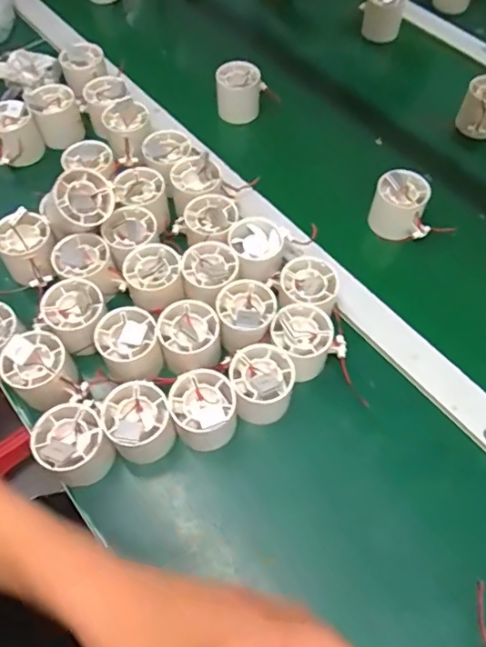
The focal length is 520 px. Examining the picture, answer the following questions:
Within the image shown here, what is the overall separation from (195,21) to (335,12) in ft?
1.397

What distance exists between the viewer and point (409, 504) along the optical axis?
435mm

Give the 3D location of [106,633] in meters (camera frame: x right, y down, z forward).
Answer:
(-0.068, 0.155, 0.257)

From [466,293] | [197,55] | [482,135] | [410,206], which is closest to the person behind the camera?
[410,206]

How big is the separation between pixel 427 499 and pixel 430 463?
0.030m

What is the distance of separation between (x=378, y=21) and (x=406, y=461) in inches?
24.84

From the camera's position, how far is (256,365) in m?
0.441

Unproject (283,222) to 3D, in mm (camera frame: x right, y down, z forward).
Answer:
(41, -103, 523)

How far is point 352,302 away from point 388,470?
0.162 metres

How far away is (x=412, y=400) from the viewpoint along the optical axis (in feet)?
1.534

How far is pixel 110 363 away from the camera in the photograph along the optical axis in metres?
0.443

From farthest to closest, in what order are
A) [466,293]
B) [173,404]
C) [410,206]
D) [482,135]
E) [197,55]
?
1. [197,55]
2. [466,293]
3. [482,135]
4. [410,206]
5. [173,404]

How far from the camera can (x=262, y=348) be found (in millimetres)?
444

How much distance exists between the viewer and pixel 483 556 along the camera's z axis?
0.410 meters

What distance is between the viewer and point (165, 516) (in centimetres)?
41.7

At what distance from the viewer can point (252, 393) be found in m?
0.426

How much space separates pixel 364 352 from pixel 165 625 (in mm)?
298

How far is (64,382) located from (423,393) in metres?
0.322

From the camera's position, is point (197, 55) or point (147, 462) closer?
point (147, 462)

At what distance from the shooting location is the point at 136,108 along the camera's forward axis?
1.934 ft

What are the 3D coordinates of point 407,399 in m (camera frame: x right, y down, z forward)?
(0.149, 0.069, 0.468)

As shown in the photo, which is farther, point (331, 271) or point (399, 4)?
point (399, 4)

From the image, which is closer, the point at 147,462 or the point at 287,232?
the point at 147,462
